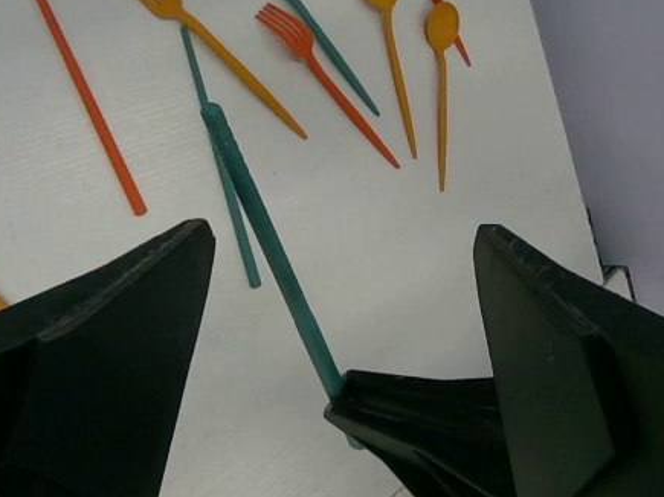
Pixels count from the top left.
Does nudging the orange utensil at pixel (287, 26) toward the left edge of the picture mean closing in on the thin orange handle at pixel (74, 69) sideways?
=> yes
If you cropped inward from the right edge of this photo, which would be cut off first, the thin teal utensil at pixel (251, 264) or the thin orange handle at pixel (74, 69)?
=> the thin teal utensil
